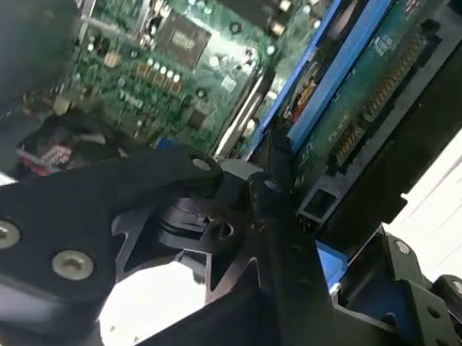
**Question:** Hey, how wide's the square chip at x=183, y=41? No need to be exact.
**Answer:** 4 cm

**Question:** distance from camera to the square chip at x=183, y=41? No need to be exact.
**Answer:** 41 cm

